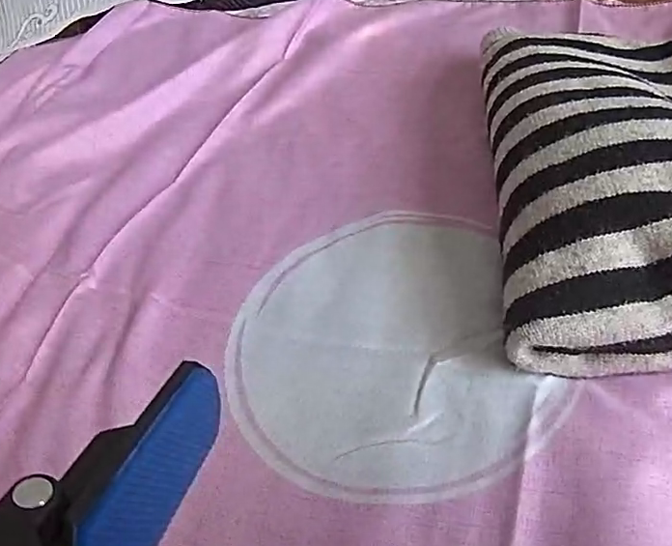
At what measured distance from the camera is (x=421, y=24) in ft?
1.21

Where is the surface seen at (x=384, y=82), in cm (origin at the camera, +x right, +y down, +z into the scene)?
(2.6, -10.8, 32.7)

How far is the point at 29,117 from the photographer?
15.57 inches

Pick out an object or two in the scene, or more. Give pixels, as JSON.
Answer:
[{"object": "pink sheet", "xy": [77, 247]}]

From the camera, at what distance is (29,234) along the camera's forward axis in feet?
0.94

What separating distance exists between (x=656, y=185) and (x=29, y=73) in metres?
0.52

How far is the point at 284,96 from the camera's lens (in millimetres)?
348

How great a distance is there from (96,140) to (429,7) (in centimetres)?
24.5

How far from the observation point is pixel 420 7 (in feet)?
1.27

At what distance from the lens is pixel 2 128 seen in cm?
39.4

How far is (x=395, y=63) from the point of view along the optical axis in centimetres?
33.9

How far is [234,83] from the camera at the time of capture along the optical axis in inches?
15.03

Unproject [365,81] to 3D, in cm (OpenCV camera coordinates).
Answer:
(1.5, -11.1, 33.4)

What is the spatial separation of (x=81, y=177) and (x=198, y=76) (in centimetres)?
13.0

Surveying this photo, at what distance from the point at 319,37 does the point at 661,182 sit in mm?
281
